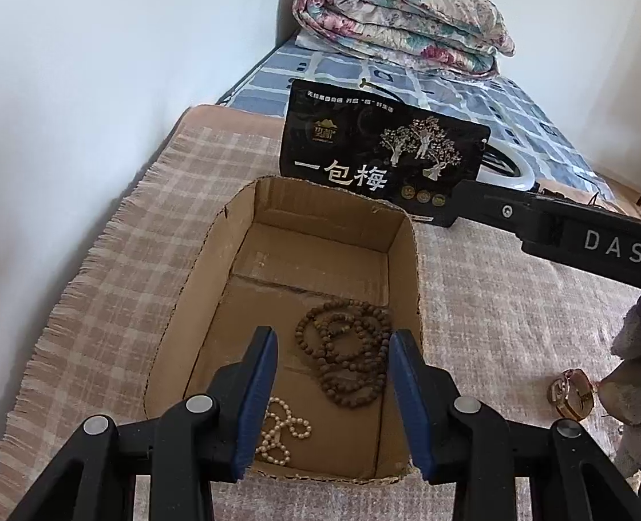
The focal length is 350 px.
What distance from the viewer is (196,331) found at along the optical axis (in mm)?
266

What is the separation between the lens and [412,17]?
0.90 meters

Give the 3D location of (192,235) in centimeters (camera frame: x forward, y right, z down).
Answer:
(36.9, -14.1, -2.7)

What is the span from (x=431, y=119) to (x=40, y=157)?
40.0 centimetres

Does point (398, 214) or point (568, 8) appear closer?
point (398, 214)

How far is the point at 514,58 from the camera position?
4.230 feet

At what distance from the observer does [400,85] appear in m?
0.86

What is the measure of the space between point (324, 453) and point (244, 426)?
0.632 feet

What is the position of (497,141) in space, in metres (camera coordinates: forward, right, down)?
(0.655, 0.376, -0.251)

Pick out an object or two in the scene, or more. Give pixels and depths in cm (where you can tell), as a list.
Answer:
- black snack bag [380,152]: 39.4 cm
- brown wooden bead necklace [346,354]
- open cardboard box [403,253]: 33.7 cm
- folded floral quilt [399,20]: 91.3 cm
- white pearl string [276,427]

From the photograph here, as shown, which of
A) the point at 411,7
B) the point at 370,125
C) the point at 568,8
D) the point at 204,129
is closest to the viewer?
the point at 370,125

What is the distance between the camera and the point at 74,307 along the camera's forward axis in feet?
0.90

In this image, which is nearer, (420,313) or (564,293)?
(420,313)

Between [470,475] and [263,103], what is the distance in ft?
2.31

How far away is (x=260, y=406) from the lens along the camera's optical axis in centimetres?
8.9

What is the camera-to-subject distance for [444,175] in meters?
0.40

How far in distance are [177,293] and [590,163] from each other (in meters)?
2.23

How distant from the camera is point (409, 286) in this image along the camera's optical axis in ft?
0.98
